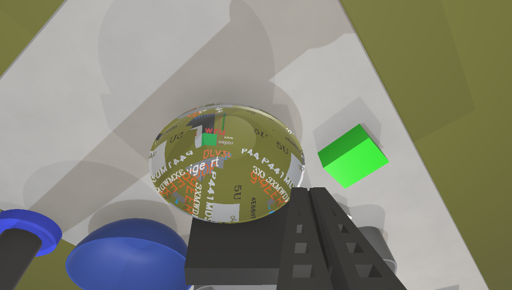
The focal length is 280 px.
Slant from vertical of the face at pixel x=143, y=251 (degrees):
82
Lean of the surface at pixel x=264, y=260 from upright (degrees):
0
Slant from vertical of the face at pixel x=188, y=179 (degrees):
37
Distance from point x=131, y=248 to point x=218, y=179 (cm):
22.8
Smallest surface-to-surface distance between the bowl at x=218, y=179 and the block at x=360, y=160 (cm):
4.8
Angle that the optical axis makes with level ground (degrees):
54
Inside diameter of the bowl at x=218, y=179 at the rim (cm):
15.6
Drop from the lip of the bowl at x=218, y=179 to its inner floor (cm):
6.5
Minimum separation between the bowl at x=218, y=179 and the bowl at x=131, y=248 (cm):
7.0
